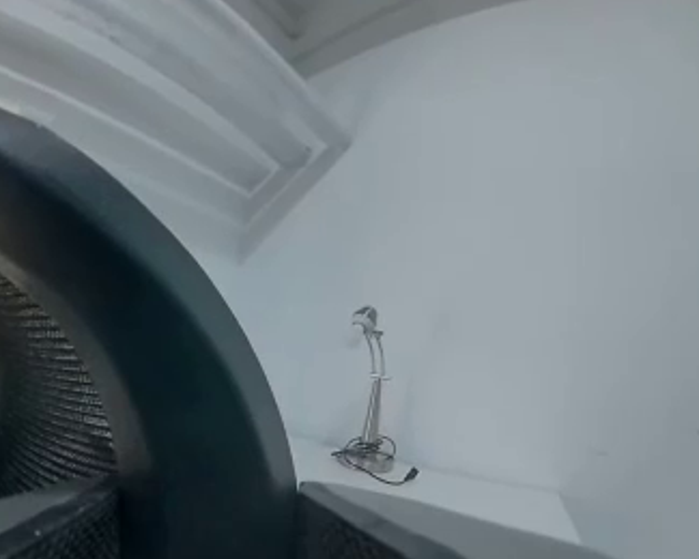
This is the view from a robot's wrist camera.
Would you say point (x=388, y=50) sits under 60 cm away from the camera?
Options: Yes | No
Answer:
No
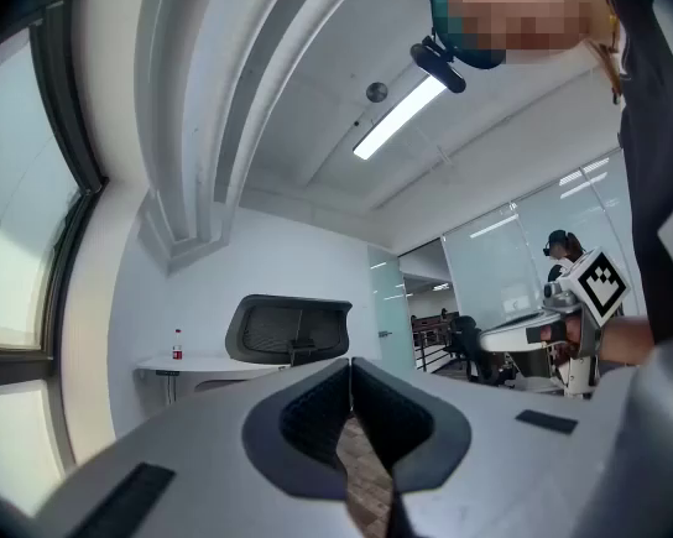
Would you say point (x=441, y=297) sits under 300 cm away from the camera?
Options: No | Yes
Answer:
No
